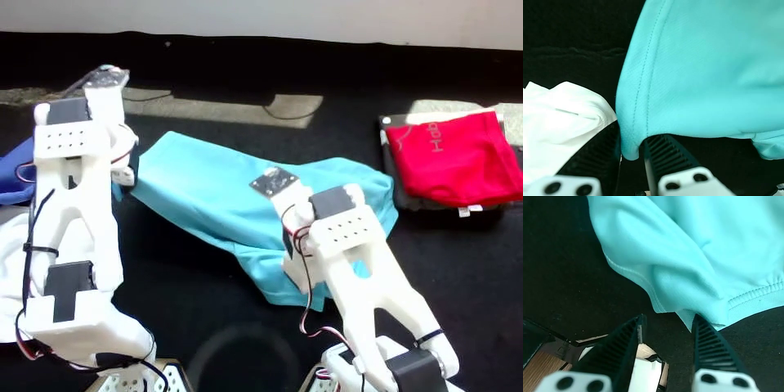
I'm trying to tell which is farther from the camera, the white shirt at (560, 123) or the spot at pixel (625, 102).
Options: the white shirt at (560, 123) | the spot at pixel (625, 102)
the white shirt at (560, 123)
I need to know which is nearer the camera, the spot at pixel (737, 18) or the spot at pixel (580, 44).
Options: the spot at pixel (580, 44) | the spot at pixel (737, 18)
the spot at pixel (737, 18)
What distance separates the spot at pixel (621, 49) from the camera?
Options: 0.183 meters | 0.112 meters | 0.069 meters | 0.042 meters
0.183 meters
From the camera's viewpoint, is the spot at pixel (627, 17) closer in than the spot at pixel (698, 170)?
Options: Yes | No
No
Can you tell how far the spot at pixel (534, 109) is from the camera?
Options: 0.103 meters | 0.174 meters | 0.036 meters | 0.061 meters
0.174 meters
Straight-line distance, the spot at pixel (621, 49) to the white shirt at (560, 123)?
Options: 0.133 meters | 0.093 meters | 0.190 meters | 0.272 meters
0.093 meters
